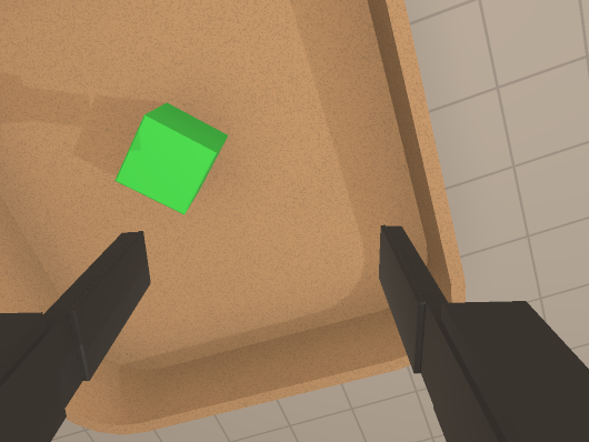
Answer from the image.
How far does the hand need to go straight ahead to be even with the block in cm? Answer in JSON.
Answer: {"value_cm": 9.7}
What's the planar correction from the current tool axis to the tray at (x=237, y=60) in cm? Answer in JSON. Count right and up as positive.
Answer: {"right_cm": -2.3, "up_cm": 4.7}
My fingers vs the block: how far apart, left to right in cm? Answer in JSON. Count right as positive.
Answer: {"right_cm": -5.2}
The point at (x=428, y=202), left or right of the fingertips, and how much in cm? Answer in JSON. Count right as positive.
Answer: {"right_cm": 7.7}
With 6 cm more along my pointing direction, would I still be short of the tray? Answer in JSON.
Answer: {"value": true}
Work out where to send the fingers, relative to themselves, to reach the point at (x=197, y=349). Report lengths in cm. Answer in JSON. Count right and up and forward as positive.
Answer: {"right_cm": -6.0, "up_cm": -14.5, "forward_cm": 14.1}
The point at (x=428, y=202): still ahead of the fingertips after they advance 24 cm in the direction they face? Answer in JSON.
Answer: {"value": false}
